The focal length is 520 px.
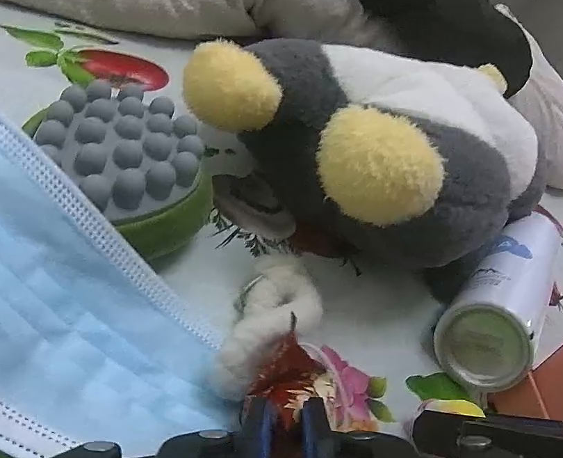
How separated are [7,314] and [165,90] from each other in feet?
0.787

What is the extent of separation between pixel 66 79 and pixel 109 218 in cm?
16.2

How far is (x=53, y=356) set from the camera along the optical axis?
168 millimetres

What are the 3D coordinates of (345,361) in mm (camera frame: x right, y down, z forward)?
(32, 67, 257)

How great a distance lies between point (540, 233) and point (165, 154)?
298 millimetres

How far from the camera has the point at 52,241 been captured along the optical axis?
0.179 metres

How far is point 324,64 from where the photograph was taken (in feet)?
0.962

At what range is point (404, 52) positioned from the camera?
1.568 ft

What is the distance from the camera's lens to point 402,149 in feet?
0.719

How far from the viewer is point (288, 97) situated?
0.276 meters

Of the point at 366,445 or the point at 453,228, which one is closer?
the point at 366,445

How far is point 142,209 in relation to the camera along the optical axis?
0.705 ft

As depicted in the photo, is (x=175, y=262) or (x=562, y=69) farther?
(x=562, y=69)

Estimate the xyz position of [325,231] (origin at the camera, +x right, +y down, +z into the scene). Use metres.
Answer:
(0.027, 0.001, 0.315)

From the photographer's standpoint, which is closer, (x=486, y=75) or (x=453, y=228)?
(x=453, y=228)

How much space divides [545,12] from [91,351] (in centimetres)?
226.3

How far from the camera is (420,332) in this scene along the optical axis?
0.304m
